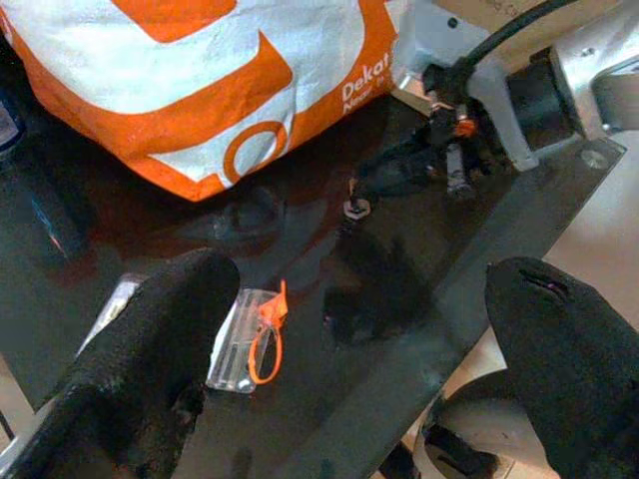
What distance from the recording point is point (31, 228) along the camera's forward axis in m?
0.263

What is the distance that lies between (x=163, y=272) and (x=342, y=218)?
8.83 inches

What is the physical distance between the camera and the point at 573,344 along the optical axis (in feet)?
0.225

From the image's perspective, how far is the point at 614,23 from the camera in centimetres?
17.7

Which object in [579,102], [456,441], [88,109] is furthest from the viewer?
[456,441]

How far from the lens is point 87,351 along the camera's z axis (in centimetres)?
6.3

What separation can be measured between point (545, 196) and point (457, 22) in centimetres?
20.5

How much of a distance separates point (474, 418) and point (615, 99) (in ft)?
1.100

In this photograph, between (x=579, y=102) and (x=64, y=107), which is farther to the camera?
(x=64, y=107)

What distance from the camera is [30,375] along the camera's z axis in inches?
8.44

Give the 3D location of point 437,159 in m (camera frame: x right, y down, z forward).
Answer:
(0.066, -0.046, 0.227)

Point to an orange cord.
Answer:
(265, 340)

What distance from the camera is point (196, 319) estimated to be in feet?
0.256

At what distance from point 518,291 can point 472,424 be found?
385 millimetres

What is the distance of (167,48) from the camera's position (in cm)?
20.8

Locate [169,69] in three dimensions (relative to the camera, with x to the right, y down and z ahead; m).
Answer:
(-0.080, -0.091, 0.215)

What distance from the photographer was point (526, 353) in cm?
8.1

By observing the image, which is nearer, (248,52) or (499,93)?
(499,93)
